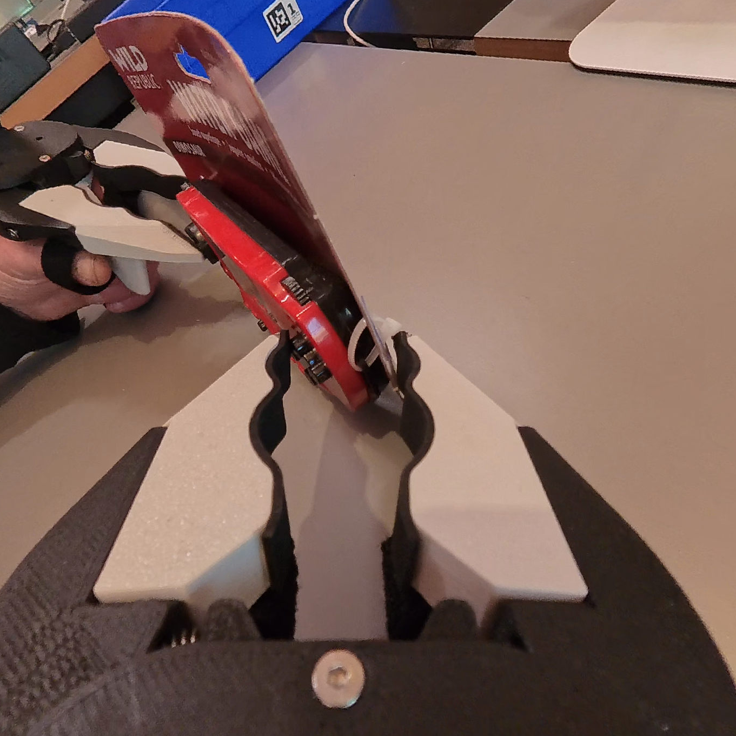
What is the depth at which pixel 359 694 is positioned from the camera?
4.9cm

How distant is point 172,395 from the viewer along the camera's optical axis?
268 millimetres

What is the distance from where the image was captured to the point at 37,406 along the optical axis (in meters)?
0.325

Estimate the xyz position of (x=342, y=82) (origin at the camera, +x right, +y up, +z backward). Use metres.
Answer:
(-0.026, 0.261, -0.406)

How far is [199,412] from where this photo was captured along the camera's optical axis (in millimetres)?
94

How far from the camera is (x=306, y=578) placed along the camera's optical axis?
173mm

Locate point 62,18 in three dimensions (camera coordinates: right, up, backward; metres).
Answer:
(-0.463, 0.524, -0.644)

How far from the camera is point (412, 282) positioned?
237 mm

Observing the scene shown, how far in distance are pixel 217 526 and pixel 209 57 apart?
137 millimetres

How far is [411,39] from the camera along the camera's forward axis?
0.403m

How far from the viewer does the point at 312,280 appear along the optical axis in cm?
14.7

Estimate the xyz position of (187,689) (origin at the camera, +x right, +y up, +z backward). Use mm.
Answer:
(-20, -36, -46)

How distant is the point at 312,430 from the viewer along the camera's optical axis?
211 mm

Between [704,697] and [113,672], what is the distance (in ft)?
0.227
